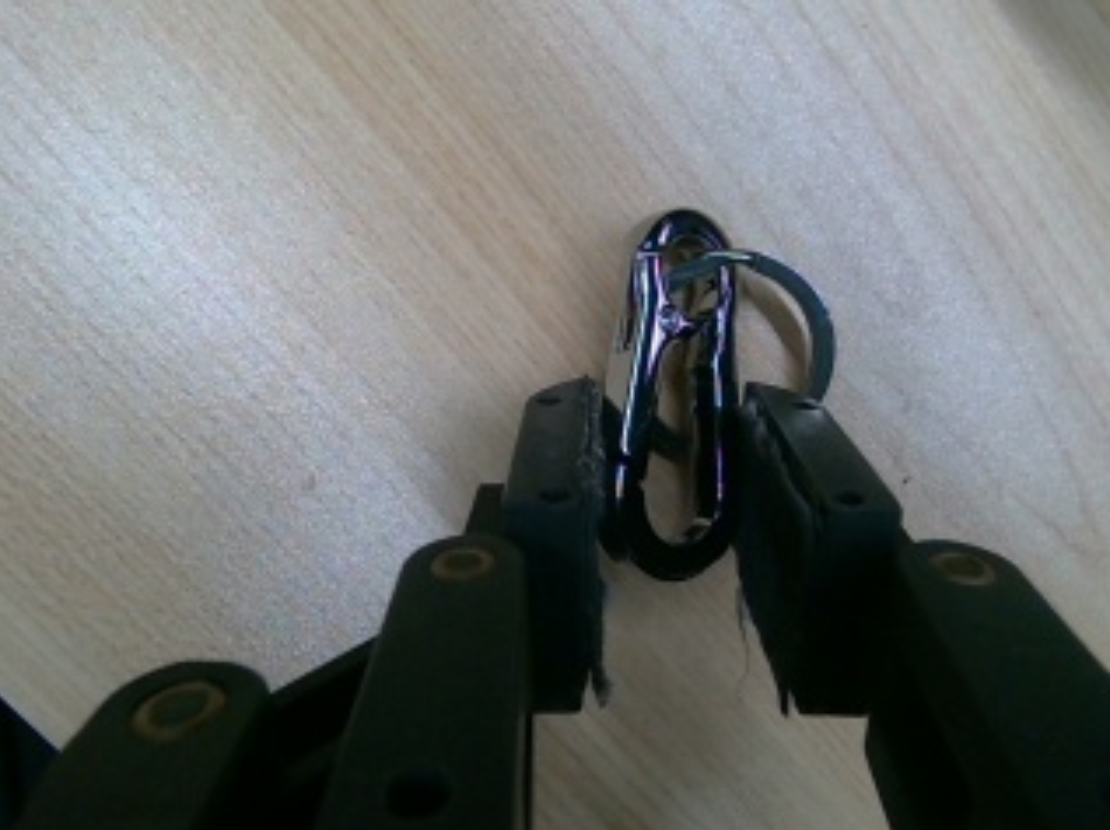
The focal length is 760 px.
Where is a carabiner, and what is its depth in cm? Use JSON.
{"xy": [663, 323], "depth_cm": 9.0}
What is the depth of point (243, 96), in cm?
10.1
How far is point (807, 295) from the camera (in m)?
0.109
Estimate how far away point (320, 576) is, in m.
0.108
